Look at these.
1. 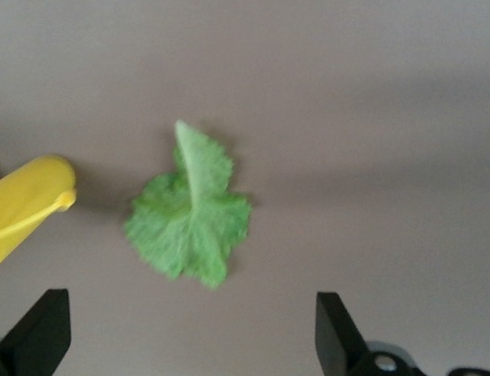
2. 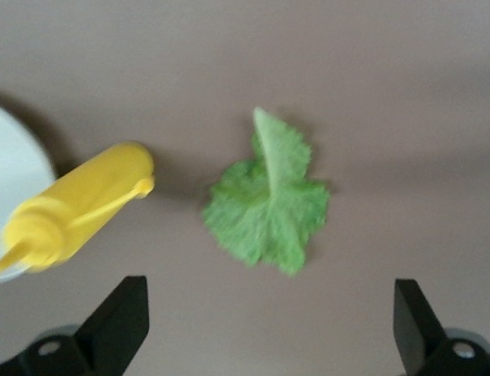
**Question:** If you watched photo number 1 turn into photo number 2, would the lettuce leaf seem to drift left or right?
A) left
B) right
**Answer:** B

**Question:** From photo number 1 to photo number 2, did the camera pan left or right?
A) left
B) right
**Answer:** A

